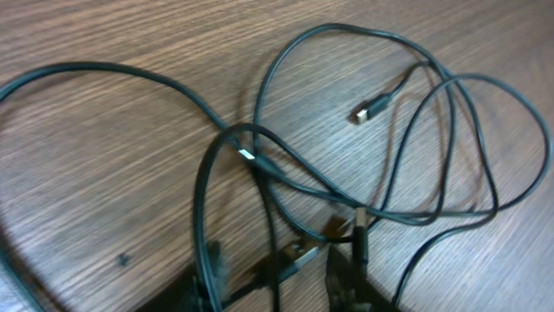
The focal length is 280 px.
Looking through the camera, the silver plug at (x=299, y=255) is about 0.132 m away.
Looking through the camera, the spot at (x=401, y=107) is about 0.187 m away.
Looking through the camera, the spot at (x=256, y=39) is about 0.151 m away.
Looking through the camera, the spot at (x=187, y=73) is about 0.133 m away.
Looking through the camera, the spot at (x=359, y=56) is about 0.178 m away.
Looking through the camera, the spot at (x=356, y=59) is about 0.177 m away.
